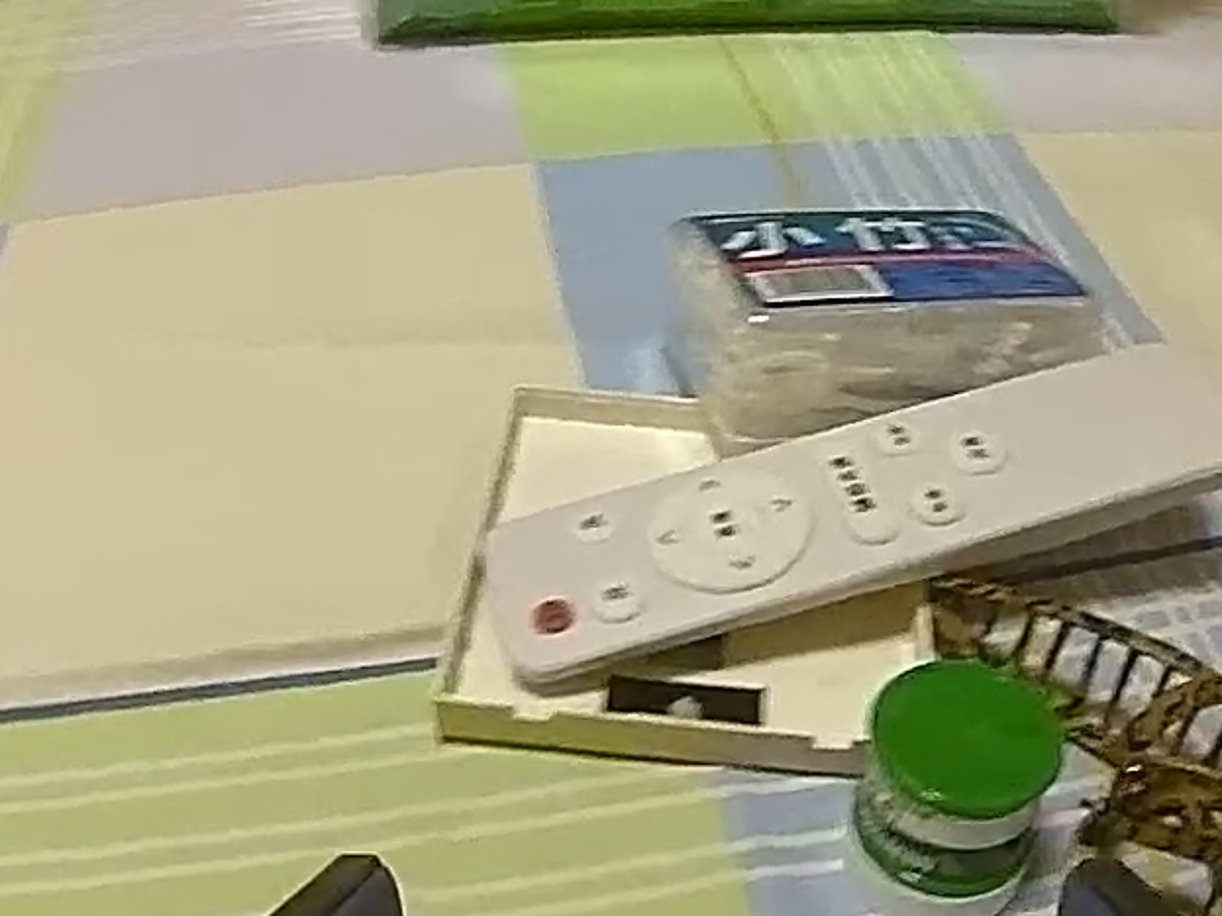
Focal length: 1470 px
> Which is longer, physically speaking: the white remote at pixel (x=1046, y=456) or the green lid?
the white remote
> Given the location of the green lid at pixel (x=960, y=738), what camera-frame translation (left/right, up/down, forward/back) would bring the white remote at pixel (x=1046, y=456) to it? (in cm) Round it.
left 2 centimetres, down 4 centimetres, back 5 centimetres
